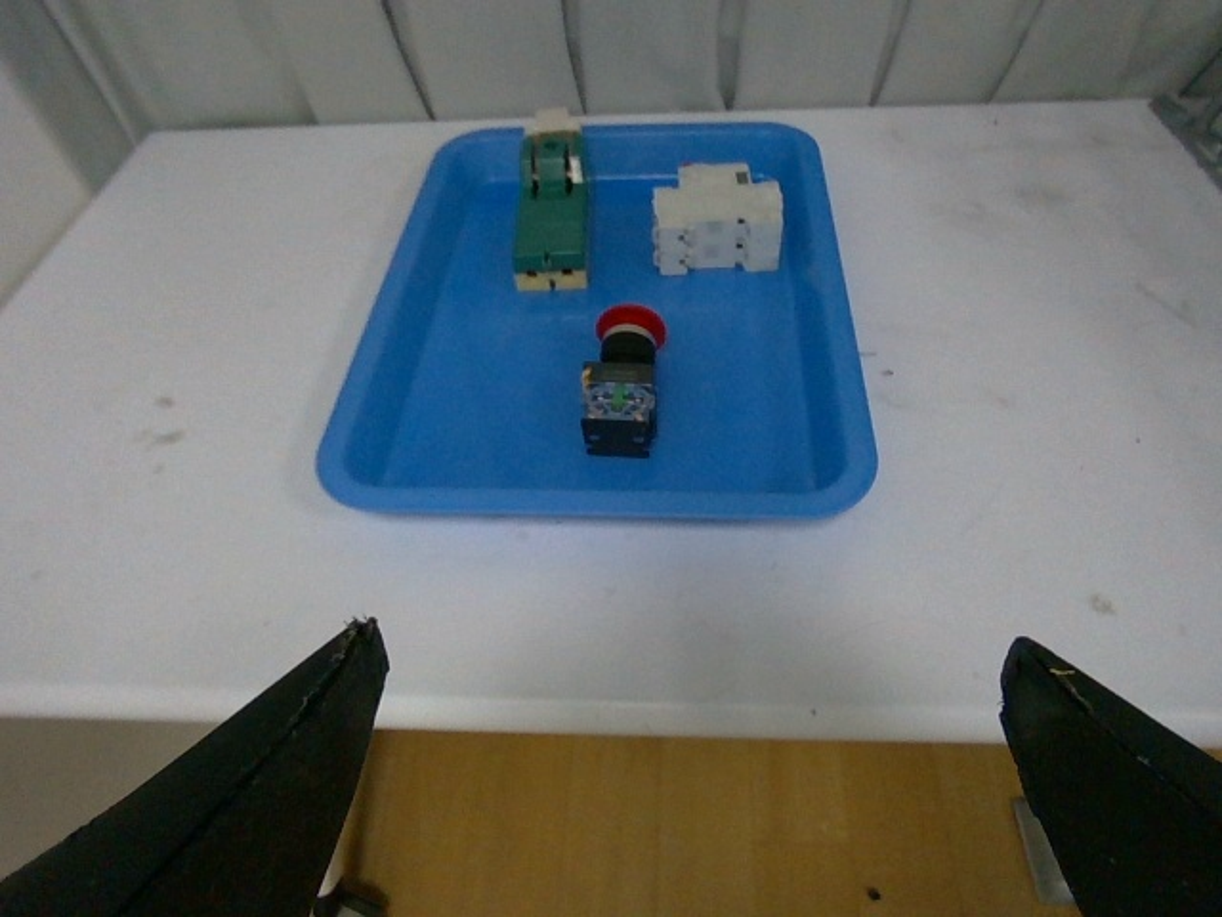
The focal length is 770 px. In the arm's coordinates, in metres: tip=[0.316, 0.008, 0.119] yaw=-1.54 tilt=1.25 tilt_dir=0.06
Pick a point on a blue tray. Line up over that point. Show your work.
Blue tray: pixel (457, 409)
Spot straight below the gripper: below the image
Offset right in the image ≈ -0.107 m
Offset up in the image ≈ 0.254 m
Image right, in the arm's axes = (cos(yaw), sin(yaw)) = (cos(-1.54), sin(-1.54)) = (0.031, -1.000)
Image up, in the arm's axes = (-sin(yaw), cos(yaw)) = (1.000, 0.031)
Move = offset right · image right + offset up · image up = -0.107 · (0.031, -1.000) + 0.254 · (1.000, 0.031) = (0.251, 0.115) m
New position = tip + move = (0.316, 0.008) + (0.251, 0.115) = (0.567, 0.123) m
Length of the move = √(0.251² + 0.115²) = 0.276 m
Lined up to begin with (within 0.02 m)? 0.276 ≥ 0.02, so no
